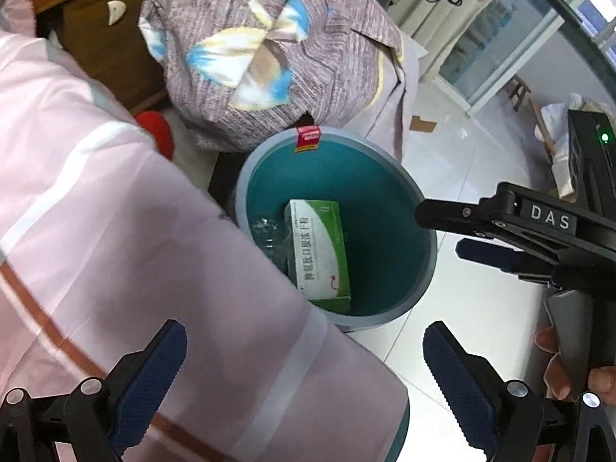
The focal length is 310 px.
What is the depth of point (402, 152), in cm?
67.3
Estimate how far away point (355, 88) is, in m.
0.358
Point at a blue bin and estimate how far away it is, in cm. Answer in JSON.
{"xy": [390, 254], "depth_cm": 39.4}
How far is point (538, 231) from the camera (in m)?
0.111
